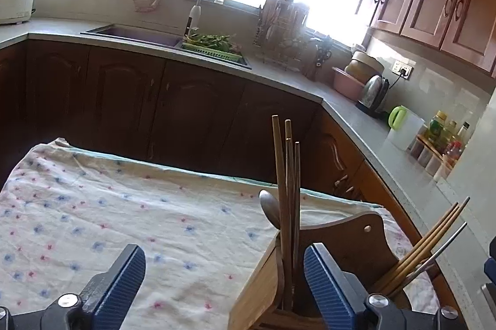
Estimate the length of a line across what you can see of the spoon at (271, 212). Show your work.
Actual span ≈ 2.9 cm
Edges: (267, 191), (275, 227)
Span in pixels = √((275 − 267)² + (227 − 191)²) = 37 px
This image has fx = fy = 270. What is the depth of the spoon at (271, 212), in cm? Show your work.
Distance = focal length × actual span / span in pixels = 270 × 2.9 / 37 = 21.2 cm
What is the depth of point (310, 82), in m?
1.37
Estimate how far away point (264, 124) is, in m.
1.23
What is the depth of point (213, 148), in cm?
130.3
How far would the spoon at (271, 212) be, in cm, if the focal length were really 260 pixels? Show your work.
Distance = focal length × actual span / span in pixels = 260 × 2.9 / 37 = 20.4 cm
